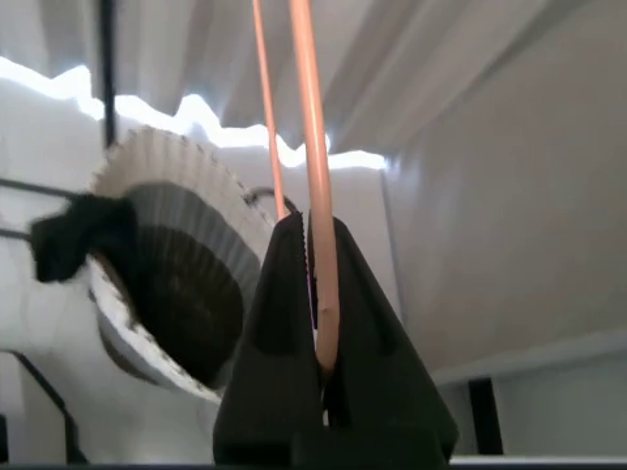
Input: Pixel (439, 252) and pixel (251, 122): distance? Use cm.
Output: 70.7
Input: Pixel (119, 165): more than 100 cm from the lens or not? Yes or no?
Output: No
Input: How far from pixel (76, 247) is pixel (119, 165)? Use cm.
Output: 23.6
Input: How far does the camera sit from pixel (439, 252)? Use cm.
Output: 126.6
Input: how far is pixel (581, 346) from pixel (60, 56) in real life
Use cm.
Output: 147.1
